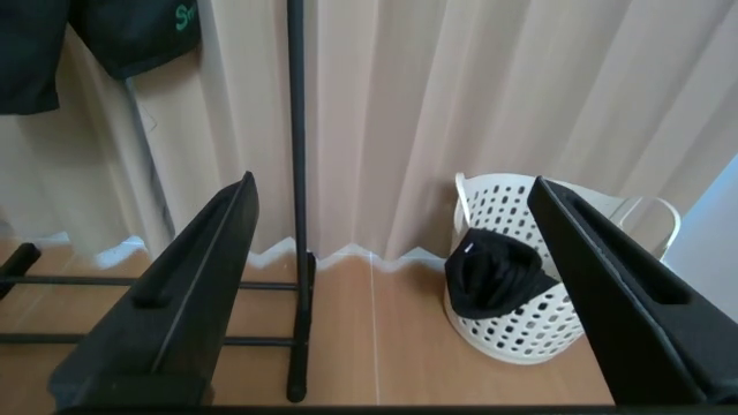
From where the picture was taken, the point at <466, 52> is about 0.77 m away.
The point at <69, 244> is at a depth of 1.07 m.
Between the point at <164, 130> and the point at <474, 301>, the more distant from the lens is the point at <164, 130>.
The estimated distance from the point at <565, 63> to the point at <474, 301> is 0.53 m.
